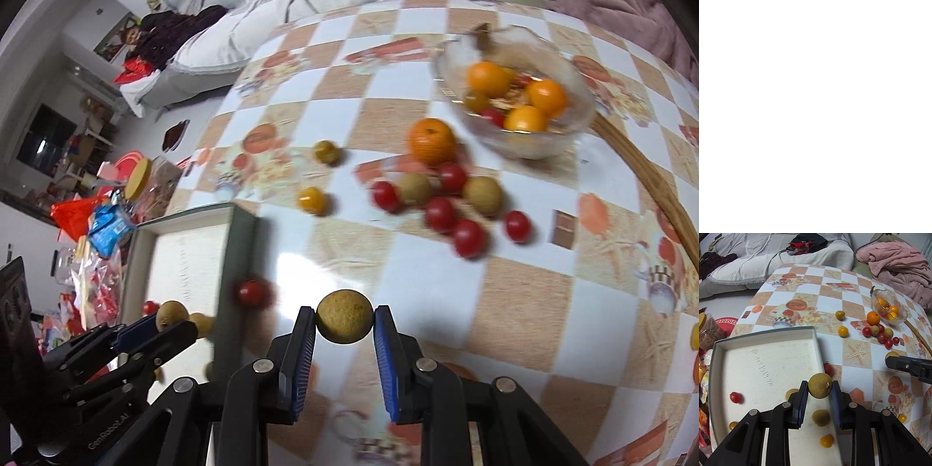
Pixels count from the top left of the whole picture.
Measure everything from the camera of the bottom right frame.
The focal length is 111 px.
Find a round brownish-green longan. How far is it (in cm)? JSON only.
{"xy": [820, 385], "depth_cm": 10.6}
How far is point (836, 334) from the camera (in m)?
0.228
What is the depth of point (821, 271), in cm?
33.3
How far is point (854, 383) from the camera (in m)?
0.191
